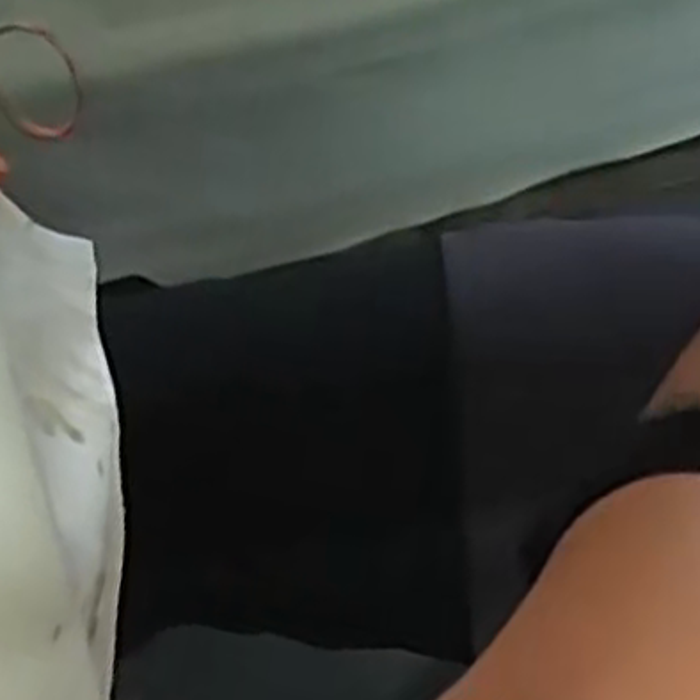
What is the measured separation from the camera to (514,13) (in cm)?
63.6

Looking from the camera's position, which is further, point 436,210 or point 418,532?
point 436,210

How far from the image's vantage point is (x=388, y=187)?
2.616ft

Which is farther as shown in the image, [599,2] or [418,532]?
[599,2]

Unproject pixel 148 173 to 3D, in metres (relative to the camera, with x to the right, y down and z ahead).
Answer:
(-0.113, -0.099, 0.684)

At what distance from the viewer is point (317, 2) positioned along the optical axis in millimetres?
593

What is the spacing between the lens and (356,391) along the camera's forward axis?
1.368ft

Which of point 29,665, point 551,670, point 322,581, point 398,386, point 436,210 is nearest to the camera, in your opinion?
point 551,670

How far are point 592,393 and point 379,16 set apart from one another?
11.21 inches

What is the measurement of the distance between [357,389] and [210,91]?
248 mm

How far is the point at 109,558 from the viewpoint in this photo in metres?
0.309

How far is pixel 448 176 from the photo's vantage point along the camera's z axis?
0.813 metres

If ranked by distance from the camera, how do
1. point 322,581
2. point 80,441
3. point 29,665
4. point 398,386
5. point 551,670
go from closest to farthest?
1. point 551,670
2. point 29,665
3. point 80,441
4. point 398,386
5. point 322,581

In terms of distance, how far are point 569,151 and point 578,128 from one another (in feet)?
0.120

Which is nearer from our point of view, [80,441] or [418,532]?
[80,441]

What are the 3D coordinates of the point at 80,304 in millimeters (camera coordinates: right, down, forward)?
(-76, -13, 347)

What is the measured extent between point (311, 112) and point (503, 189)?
239 millimetres

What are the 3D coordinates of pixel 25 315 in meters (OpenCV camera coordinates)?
(-0.085, -0.009, 0.323)

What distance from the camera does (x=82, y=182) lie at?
0.680 meters

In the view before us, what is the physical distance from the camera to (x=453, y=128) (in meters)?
0.749

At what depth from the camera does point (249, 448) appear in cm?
42.2

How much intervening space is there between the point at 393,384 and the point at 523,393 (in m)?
0.042

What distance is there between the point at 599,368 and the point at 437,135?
1.240 ft
